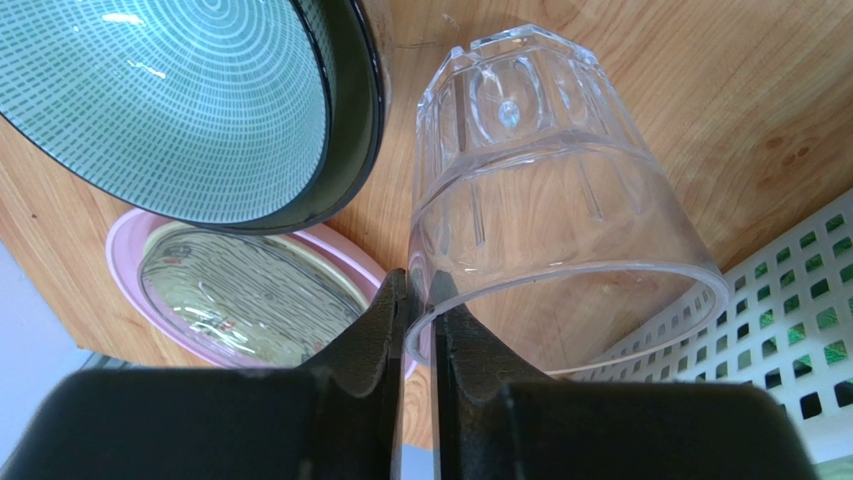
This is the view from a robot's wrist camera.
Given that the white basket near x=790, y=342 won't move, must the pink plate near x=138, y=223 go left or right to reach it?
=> right
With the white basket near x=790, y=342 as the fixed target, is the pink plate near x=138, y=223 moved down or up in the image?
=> down
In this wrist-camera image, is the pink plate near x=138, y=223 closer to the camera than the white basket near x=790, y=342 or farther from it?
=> farther
